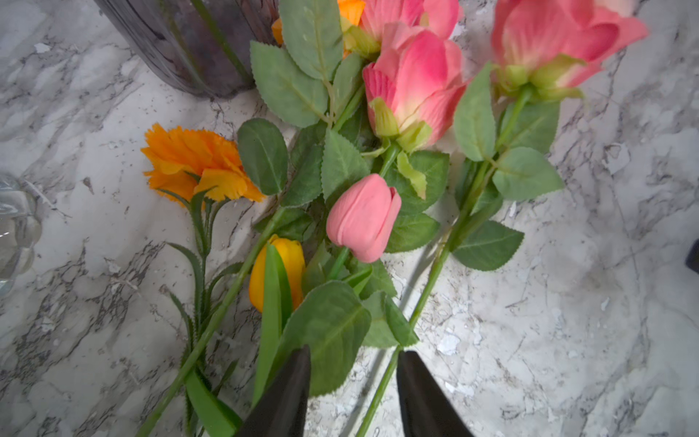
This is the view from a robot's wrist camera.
Suppose the planner flips the frame vertically. Which side, right or left, holds the marigold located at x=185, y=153? Answer: Left
To measure how far the marigold is from the gripper, holding the tape's zero end at the gripper, which way would the tape run as seen from the camera, left or right? Answer: Left
